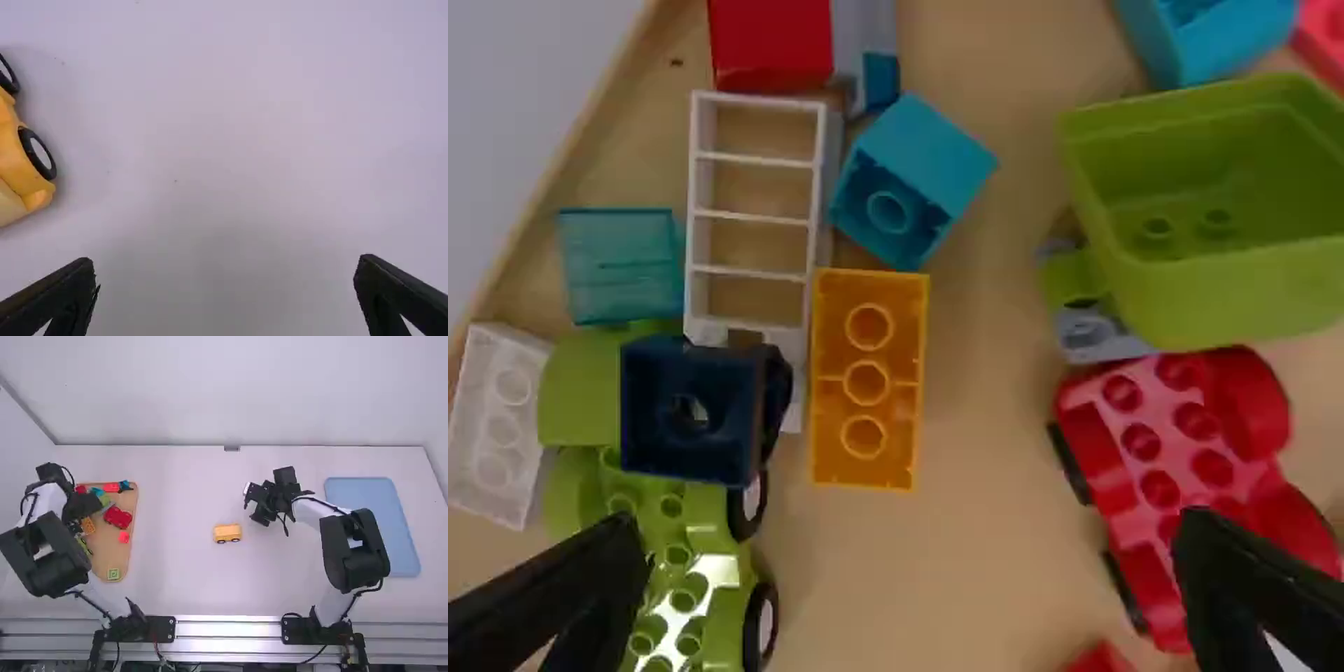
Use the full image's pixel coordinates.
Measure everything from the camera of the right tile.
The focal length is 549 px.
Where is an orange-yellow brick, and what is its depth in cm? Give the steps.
Pixel: (867, 447)
Opposite edges: (859, 485), (871, 270)
Span in pixels = √((871 - 859)² + (485 - 270)²) = 215 px
Real span ≈ 6.3 cm
Distance = focal length × real span / span in pixels = 549 × 6.3 / 215 = 16.1 cm
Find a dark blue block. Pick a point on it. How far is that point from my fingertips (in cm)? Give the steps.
Where the fingertips would meet: pixel (910, 539), depth ≈ 9.5 cm
Dark blue block: pixel (686, 456), depth ≈ 14.0 cm
Forward = object depth - fingertip depth = 14.0 - 9.5 = 4.5 cm
Right of the fingertips ≈ -5.7 cm
Down from the fingertips ≈ -0.5 cm
Straight-line distance = √(forward² + right² + down²) = √(4.5² + (-5.7)² + (-0.5)²) = 7.3 cm
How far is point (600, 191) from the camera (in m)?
0.18
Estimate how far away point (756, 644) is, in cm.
17.7
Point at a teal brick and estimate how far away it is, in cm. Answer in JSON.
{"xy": [930, 154], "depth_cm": 14.5}
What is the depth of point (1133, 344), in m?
0.14
